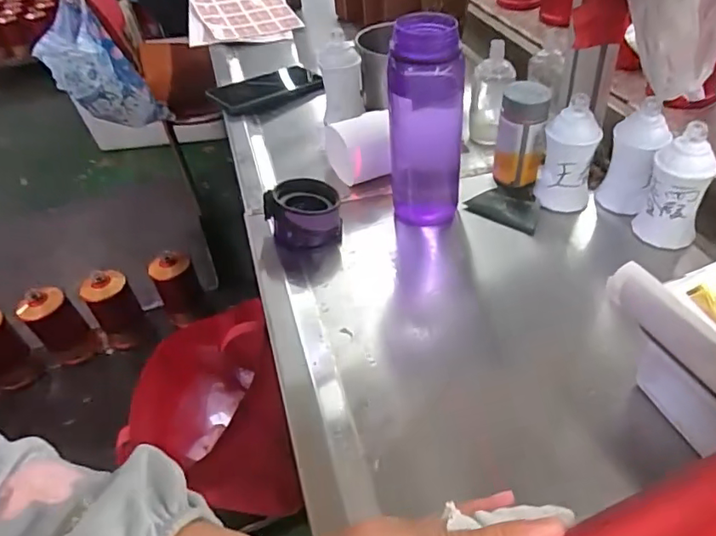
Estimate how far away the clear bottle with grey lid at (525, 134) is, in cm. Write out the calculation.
Endpoints: (529, 80), (514, 189)
Real size ≈ 12.2 cm
Size in the image = √((529 - 514)² + (189 - 80)²) = 110 px
Focal length ≈ 540 px
Depth = focal length × real size / size in the image = 540 × 12.2 / 110 = 59.9 cm
